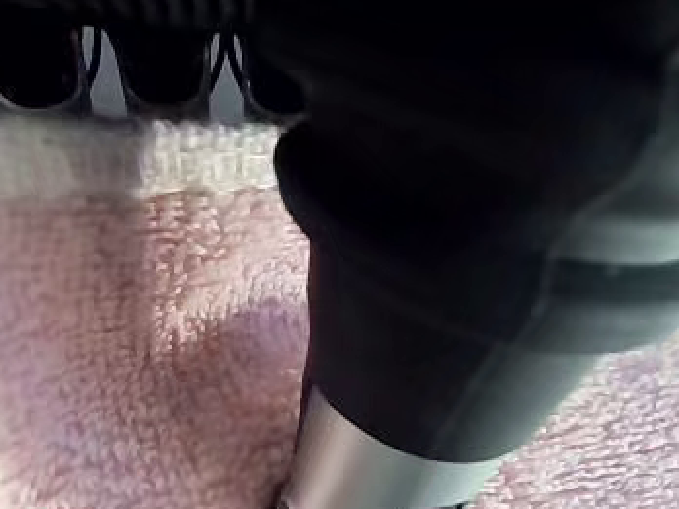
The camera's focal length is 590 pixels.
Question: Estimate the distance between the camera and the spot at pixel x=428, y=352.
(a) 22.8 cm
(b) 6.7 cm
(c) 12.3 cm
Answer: b

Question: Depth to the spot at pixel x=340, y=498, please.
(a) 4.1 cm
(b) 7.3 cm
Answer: b

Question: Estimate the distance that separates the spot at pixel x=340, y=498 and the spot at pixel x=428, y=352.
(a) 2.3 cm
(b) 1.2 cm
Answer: a

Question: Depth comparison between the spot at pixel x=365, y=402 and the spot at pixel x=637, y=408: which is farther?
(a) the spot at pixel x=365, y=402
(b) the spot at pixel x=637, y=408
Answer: b

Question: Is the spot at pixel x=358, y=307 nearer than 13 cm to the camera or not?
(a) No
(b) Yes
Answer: b

